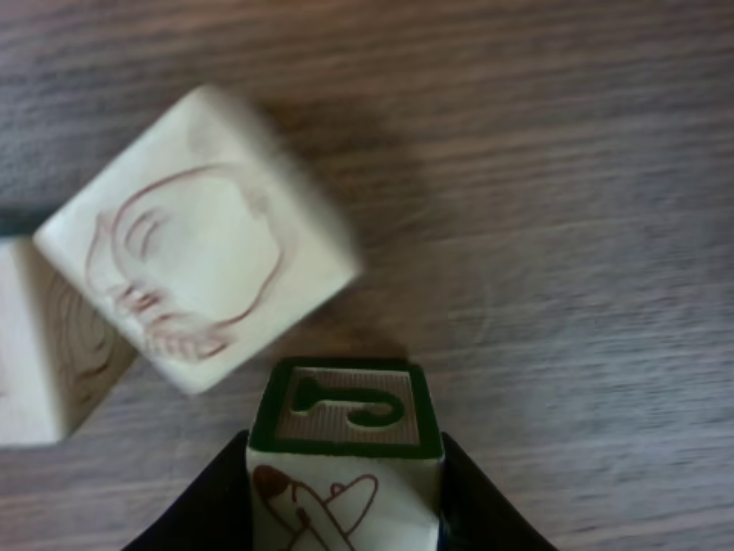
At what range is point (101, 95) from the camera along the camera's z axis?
82 mm

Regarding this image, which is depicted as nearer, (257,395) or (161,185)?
(161,185)

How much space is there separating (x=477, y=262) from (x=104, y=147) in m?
0.071

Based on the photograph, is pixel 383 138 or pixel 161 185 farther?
pixel 383 138

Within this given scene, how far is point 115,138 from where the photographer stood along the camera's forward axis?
0.084m

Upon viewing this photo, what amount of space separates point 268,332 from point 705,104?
0.286 ft

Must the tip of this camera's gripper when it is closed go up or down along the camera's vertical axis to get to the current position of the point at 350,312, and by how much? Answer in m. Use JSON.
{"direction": "up", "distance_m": 0.027}

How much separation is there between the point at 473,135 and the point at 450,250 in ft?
0.070

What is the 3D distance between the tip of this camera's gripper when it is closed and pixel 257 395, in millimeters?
22

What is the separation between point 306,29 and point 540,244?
5.8cm

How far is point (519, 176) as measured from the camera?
92 millimetres

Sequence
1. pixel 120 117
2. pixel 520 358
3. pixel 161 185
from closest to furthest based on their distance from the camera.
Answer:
pixel 161 185 < pixel 120 117 < pixel 520 358

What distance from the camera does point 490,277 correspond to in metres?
0.098

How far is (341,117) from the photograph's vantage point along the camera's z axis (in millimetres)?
86

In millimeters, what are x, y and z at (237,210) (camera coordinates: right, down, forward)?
(-16, -8, 60)

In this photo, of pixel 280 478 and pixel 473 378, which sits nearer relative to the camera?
pixel 280 478

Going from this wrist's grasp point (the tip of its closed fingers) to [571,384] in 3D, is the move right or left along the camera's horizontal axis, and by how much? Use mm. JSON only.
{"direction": "right", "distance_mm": 48}

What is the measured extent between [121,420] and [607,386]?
10.3 cm

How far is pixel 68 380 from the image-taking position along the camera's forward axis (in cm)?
6.8

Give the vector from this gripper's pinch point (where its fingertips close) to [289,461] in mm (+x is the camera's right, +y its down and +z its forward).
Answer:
(-7, -7, -21)

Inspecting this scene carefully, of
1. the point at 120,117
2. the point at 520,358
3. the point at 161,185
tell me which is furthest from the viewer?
the point at 520,358

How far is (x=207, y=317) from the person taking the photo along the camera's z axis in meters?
0.064

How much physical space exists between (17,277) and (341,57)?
2.33 inches

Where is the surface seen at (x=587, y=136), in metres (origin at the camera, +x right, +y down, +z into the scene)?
(0.040, -0.025, 0.091)

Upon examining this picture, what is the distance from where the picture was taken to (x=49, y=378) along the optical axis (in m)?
0.065

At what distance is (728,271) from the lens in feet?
0.334

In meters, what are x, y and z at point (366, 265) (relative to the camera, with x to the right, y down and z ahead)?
(0.000, -0.002, 0.095)
